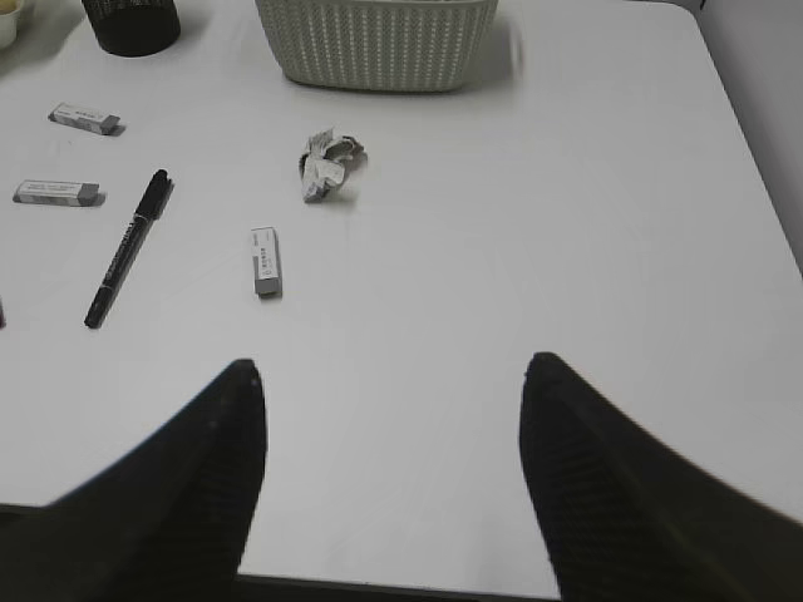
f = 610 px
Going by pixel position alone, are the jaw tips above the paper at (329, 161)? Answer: no
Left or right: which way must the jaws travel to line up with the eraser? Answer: left
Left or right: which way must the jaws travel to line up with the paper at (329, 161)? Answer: left
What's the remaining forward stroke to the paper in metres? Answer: 0.355
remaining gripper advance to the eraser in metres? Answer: 0.282
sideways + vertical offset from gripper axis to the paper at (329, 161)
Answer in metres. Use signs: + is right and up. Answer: [-0.044, -0.037]
